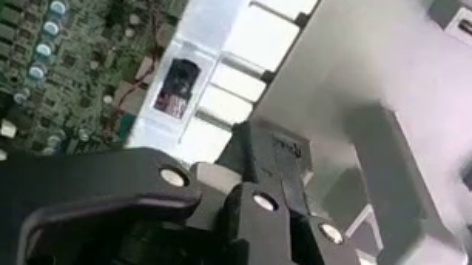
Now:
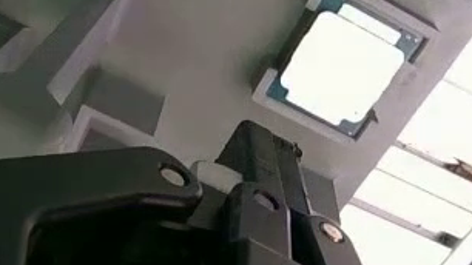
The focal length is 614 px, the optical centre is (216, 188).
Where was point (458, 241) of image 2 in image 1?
out of view
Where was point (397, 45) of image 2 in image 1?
out of view
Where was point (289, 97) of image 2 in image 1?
out of view
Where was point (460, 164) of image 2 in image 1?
out of view
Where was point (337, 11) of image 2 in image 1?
out of view
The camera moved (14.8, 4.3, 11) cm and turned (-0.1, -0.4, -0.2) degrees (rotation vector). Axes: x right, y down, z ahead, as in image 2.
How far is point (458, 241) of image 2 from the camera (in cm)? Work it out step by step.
Same point in image 1: out of view, so can't triangulate
Estimated depth ≈ 33.7 cm
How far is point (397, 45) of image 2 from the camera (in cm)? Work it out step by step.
Same point in image 1: out of view, so can't triangulate
Estimated depth ≈ 26.0 cm
